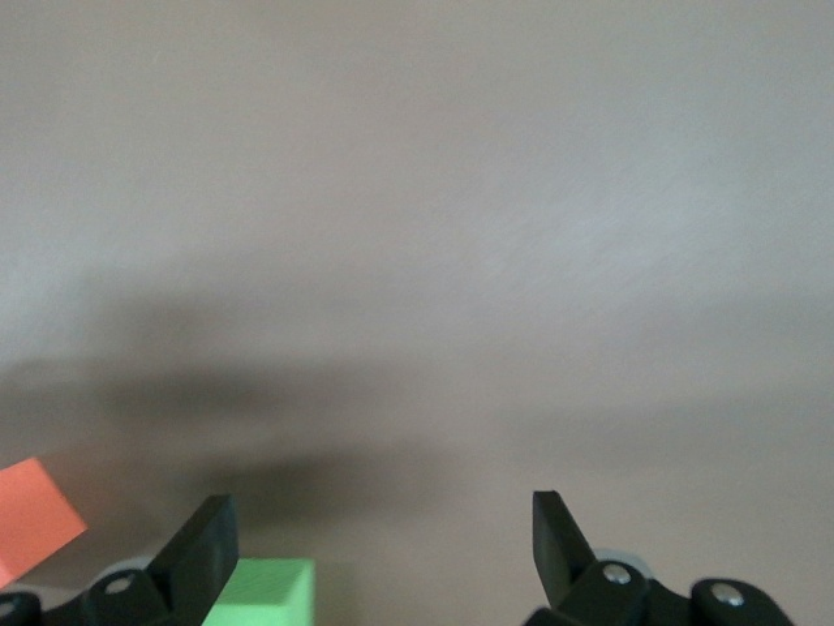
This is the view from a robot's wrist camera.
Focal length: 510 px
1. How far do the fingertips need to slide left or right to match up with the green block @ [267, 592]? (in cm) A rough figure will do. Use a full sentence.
In the left-right direction, the green block @ [267, 592] is displaced from the claw by 7 centimeters to the left.
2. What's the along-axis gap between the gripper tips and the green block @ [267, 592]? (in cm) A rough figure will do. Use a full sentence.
Counting only the direction the gripper points, the green block @ [267, 592] is ahead of the jaw tips by 11 centimeters.
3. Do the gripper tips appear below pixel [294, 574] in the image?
No.
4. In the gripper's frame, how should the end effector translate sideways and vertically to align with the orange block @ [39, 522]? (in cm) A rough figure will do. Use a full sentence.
The gripper should go 22 centimeters to the left and 8 centimeters down.
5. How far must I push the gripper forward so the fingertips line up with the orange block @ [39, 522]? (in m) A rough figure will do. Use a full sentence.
To be level with the orange block @ [39, 522], the gripper must still advance 0.13 meters.
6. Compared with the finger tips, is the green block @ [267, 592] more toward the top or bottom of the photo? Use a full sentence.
The green block @ [267, 592] is closer to the bottom edge than the finger tips.
